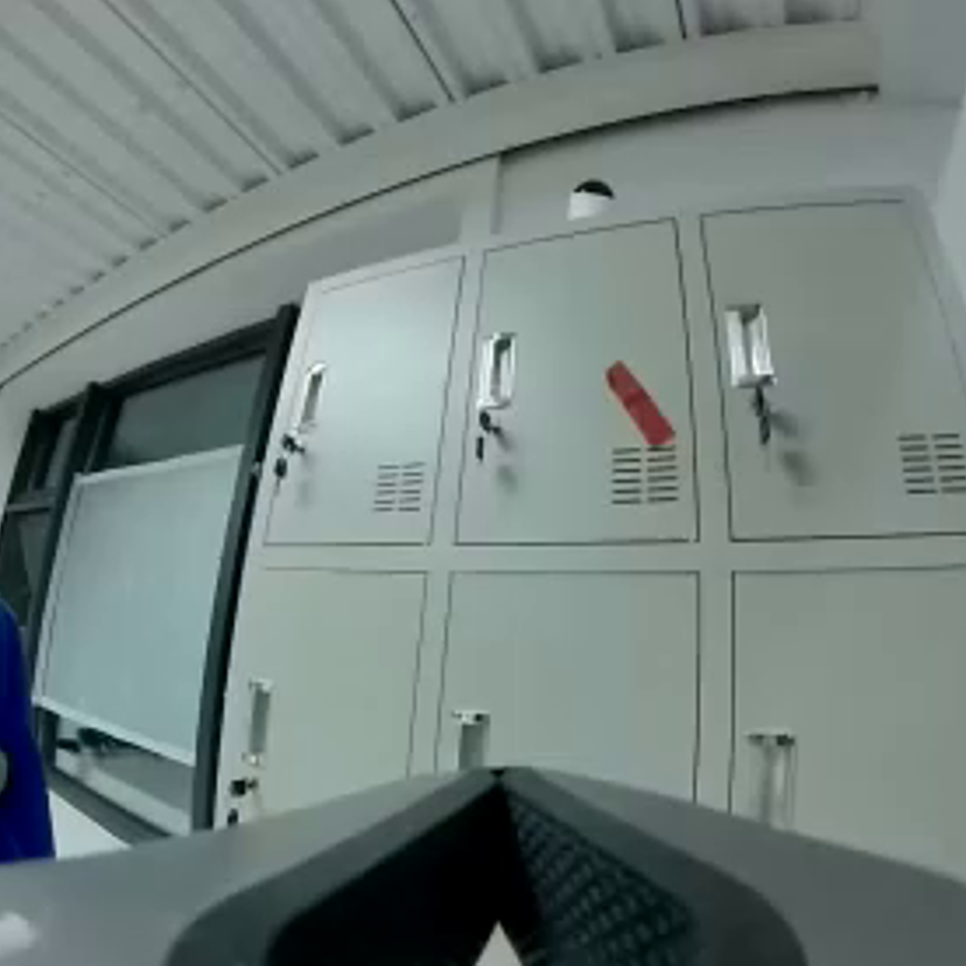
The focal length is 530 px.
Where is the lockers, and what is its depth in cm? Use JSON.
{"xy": [600, 505], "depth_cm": 52.1}
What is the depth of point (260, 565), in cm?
65.8
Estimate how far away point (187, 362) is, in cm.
224.1
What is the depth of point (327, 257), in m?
1.668
